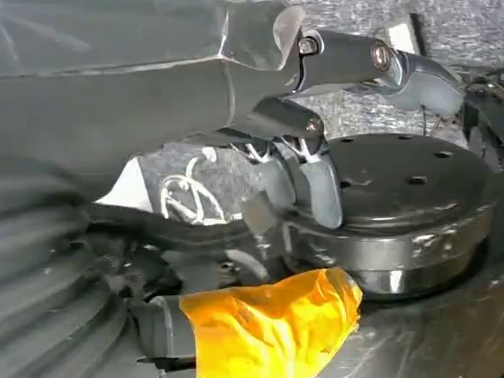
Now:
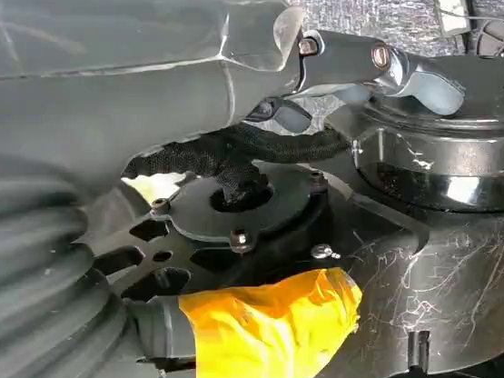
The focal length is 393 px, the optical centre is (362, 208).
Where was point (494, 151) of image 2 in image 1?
[389, 248]
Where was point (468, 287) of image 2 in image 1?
[380, 375]
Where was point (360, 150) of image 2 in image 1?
[265, 245]
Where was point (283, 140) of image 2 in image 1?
[196, 232]
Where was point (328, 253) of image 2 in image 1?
hidden
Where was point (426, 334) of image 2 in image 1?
out of view
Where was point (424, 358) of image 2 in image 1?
out of view
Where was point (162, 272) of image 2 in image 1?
out of view
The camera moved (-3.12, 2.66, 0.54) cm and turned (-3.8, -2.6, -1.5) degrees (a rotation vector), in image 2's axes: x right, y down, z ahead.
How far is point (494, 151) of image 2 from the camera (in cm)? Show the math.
Same point in image 1: (389, 248)
Lens distortion: small
With the camera's turn undone = (389, 248) rotated by (3.8, 2.6, 1.5) degrees = (406, 223)
Shift in x = 406 - 494 = -88 px
Pixels from centre = 406 - 362 = 44 px
Depth = (focal length * move right - pixels from centre * move ahead) / shift = (393 * (-3.12) - 44 * 0.54) / (-88) = (-1226.16 - 23.76) / (-88) = -1249.92 / (-88) = 14.2 cm
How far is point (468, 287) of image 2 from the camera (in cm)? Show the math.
Same point in image 1: (380, 375)
Lens distortion: small
With the camera's turn undone = (380, 375) rotated by (3.8, 2.6, 1.5) degrees = (393, 346)
Shift in x = 393 - 468 = -75 px
Pixels from centre = 393 - 362 = 31 px
Depth = (focal length * move right - pixels from centre * move ahead) / shift = (393 * (-3.12) - 31 * 0.54) / (-75) = (-1226.16 - 16.74) / (-75) = -1242.9 / (-75) = 16.6 cm
